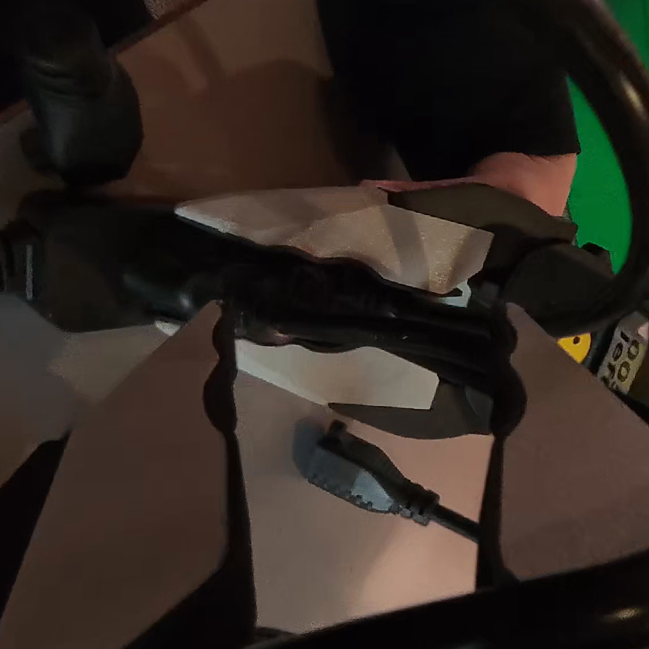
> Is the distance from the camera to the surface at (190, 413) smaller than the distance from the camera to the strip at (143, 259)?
Yep
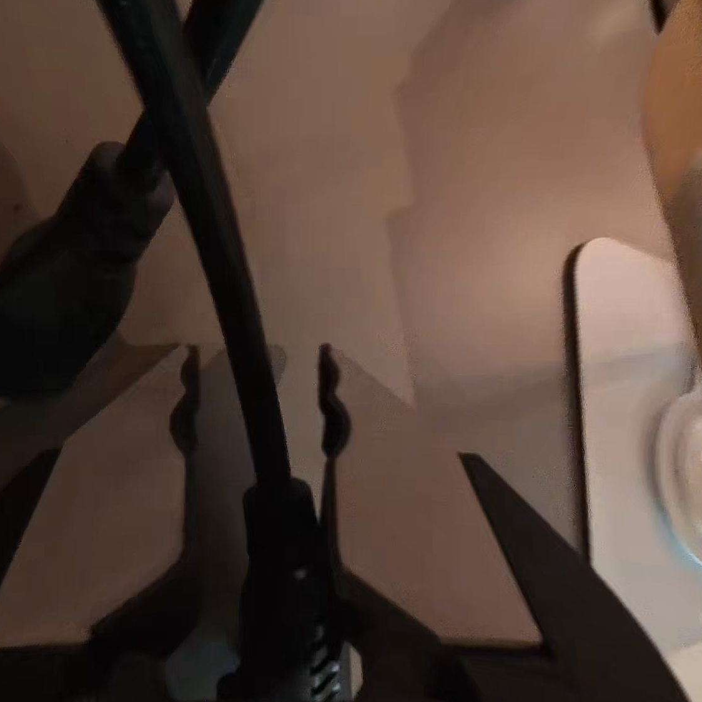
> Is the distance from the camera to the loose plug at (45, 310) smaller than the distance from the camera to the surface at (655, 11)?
Yep
